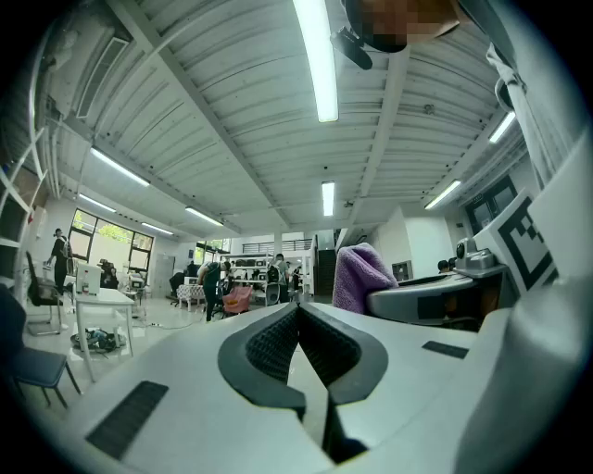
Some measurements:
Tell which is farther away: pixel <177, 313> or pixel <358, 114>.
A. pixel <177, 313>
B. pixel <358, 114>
A
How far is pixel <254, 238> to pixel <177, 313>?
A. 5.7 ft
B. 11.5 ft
B
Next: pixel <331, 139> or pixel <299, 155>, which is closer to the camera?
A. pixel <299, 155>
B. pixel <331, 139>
B
